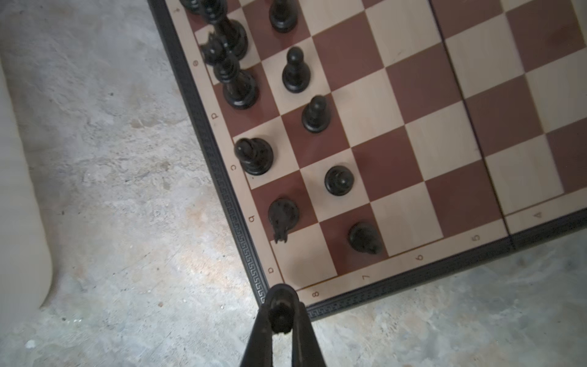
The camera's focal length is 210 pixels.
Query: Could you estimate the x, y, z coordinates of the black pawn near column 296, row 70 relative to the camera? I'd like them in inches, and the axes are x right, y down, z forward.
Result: 0.3, -2.4, 4.1
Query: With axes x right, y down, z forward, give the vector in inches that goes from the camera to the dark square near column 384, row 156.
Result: 2.3, -0.9, 4.6
